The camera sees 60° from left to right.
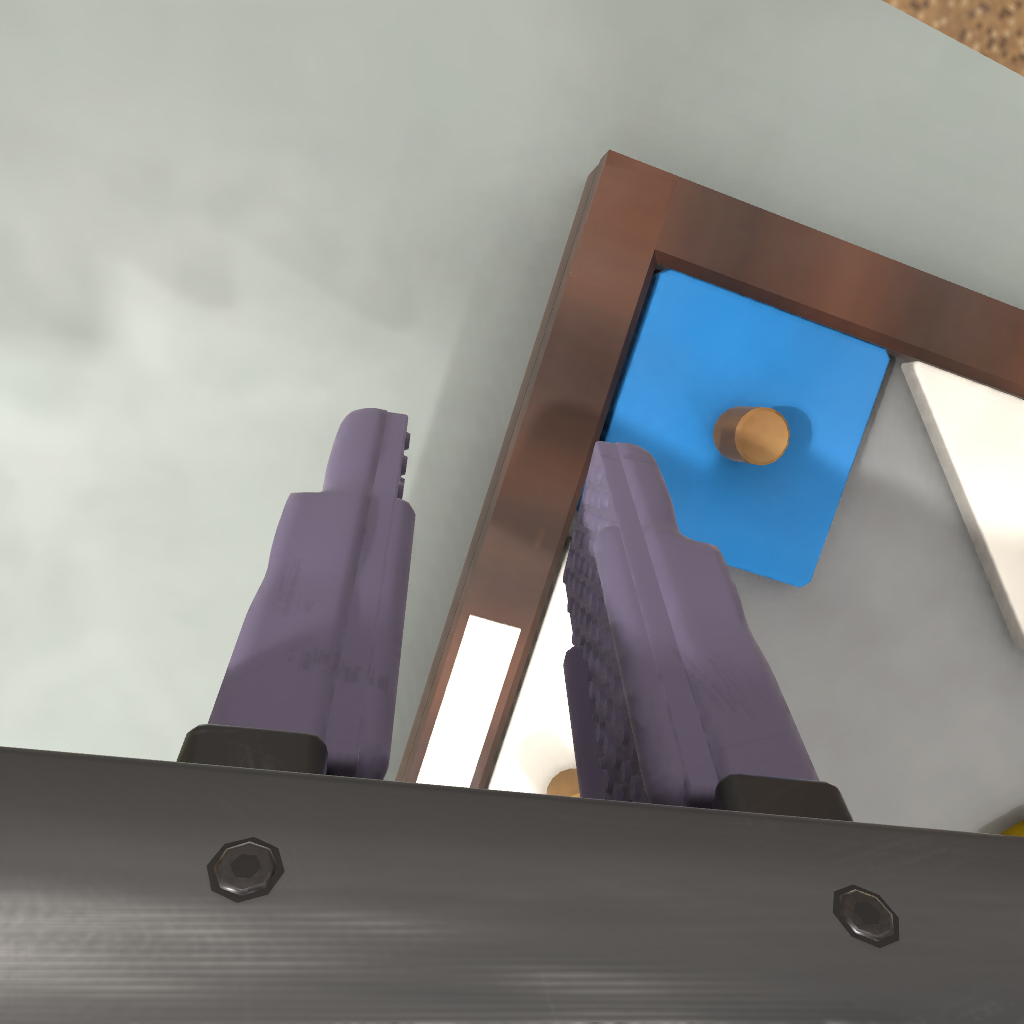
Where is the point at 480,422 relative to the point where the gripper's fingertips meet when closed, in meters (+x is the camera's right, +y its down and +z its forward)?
(-0.004, -0.019, 0.060)

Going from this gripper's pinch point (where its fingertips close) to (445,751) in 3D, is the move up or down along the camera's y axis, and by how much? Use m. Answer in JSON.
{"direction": "down", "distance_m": 0.056}

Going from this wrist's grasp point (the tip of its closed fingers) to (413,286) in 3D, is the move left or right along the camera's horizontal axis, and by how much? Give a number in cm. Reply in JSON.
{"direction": "left", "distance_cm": 1.9}

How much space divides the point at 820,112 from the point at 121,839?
0.723 ft

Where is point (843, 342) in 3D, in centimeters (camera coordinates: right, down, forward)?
(7.6, -3.9, 20.2)

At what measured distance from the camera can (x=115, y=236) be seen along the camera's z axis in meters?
0.196

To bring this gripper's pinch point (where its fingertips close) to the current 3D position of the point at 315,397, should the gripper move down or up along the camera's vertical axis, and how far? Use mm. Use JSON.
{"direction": "up", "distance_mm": 24}

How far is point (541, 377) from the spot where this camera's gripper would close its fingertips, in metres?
0.048

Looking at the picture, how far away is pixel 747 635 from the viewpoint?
10.7 cm

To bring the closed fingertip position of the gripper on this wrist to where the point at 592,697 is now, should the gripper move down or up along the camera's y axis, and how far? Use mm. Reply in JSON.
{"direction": "down", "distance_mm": 29}

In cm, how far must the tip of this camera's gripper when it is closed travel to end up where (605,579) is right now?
4.2

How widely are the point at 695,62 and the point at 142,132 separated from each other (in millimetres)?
127

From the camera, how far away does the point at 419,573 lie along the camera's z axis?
21.6 cm

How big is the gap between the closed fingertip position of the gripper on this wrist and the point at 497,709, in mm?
66

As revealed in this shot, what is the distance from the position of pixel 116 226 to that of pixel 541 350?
98 millimetres

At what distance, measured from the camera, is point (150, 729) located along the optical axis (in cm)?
21.2

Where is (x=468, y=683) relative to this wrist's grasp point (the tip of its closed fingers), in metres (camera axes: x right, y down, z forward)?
(-0.006, 0.041, 0.044)

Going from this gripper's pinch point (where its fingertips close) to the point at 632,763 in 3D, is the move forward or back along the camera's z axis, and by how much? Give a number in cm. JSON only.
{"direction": "back", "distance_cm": 5.0}

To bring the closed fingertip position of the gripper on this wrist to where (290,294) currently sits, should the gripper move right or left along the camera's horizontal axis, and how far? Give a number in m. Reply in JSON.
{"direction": "left", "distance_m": 0.047}

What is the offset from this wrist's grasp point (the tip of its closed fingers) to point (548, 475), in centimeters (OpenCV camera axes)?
(1.2, -0.6, 4.1)
